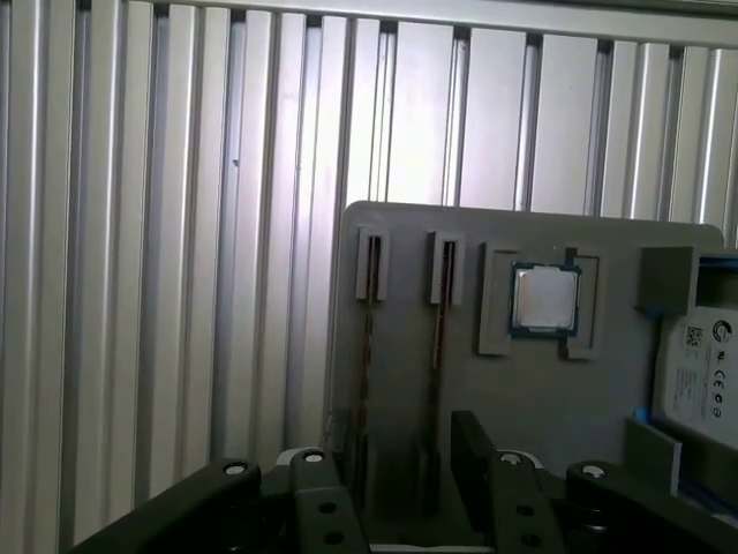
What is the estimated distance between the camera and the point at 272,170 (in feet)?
0.79

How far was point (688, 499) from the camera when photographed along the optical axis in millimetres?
213

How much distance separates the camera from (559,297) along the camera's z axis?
0.753 feet

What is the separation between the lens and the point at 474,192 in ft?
0.80

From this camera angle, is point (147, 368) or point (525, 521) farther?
point (147, 368)

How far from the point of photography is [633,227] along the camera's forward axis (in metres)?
0.24

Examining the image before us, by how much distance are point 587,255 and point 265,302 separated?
169 millimetres

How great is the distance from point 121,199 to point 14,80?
0.265 ft

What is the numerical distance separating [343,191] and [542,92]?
0.393 feet

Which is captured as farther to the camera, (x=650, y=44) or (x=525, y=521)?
(x=650, y=44)

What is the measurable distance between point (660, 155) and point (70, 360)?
0.34 metres

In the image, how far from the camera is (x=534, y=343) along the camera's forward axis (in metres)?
0.24

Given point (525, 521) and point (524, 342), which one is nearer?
point (525, 521)

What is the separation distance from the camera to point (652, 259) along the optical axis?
23.2 centimetres

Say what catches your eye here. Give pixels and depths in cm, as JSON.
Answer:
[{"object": "tray", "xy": [404, 266], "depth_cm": 23.6}, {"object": "ram", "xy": [438, 341], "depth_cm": 23.8}]

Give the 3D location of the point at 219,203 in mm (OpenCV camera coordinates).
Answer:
(-80, -42, 242)

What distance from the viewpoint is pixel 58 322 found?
0.24 meters

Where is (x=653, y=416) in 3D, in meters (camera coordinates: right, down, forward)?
(0.150, 0.071, 0.239)
